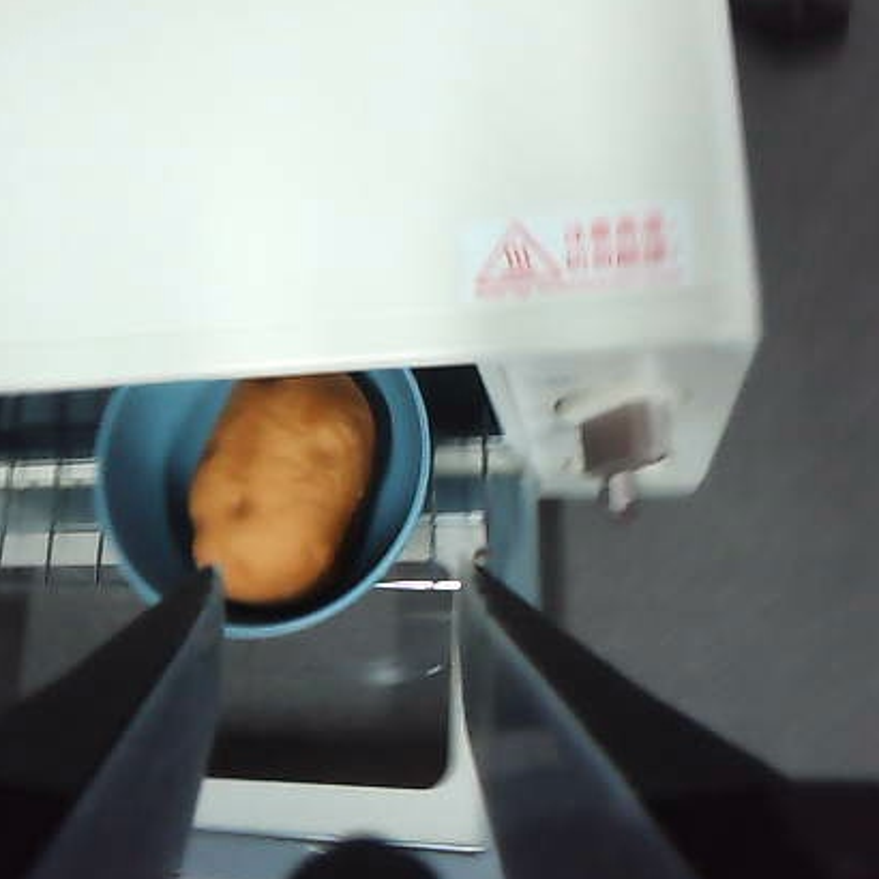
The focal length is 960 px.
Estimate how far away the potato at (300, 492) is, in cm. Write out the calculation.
Real size ≈ 5.5 cm
Edges: (207, 451), (352, 516)
Size in pixels = sqrt((352 - 207)^2 + (516 - 451)^2) = 159 px
Distance from the camera = focal length * real size / size in pixels = 960 * 5.5 / 159 = 33.2 cm
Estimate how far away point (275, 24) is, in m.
0.29
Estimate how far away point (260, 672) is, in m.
0.44
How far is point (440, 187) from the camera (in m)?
0.26
